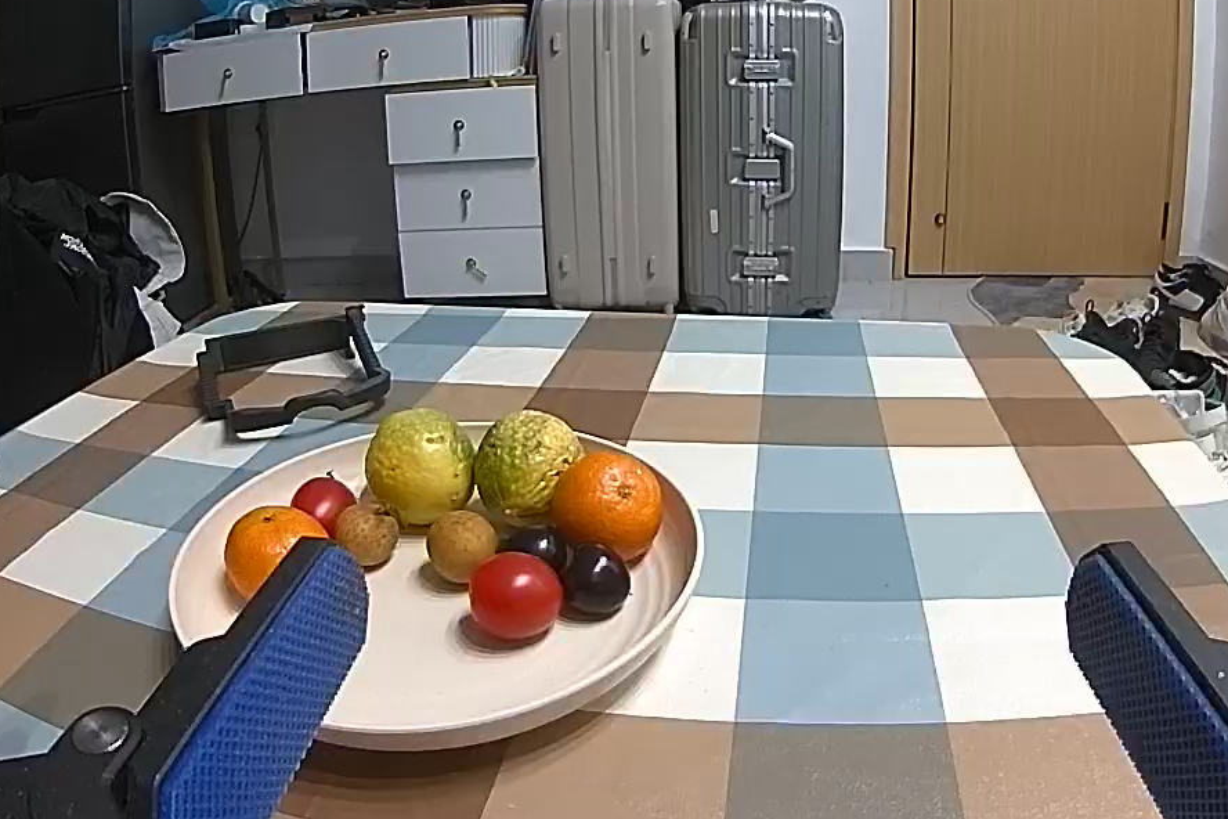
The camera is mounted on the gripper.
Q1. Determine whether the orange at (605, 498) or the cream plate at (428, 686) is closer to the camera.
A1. the cream plate

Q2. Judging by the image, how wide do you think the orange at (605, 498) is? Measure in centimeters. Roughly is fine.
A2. 4 cm

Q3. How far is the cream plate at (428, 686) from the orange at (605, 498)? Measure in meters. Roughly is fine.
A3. 0.09 m

